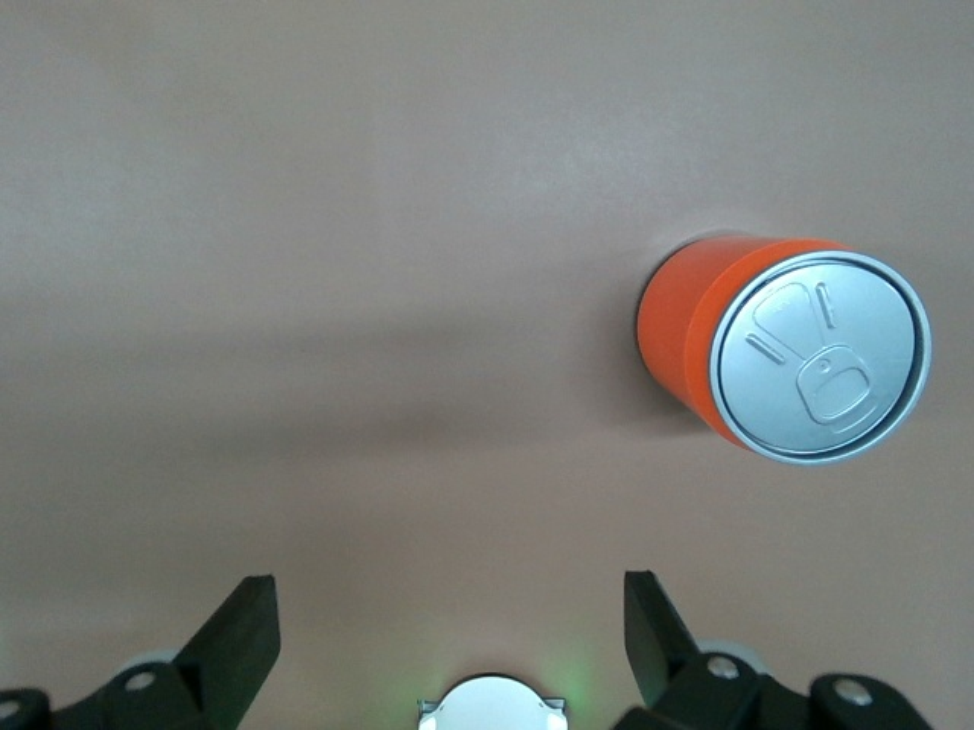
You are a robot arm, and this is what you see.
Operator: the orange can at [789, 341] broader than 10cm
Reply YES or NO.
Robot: YES
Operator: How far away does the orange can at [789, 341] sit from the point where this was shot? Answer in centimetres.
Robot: 43.0
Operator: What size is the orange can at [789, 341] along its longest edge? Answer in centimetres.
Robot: 24.9
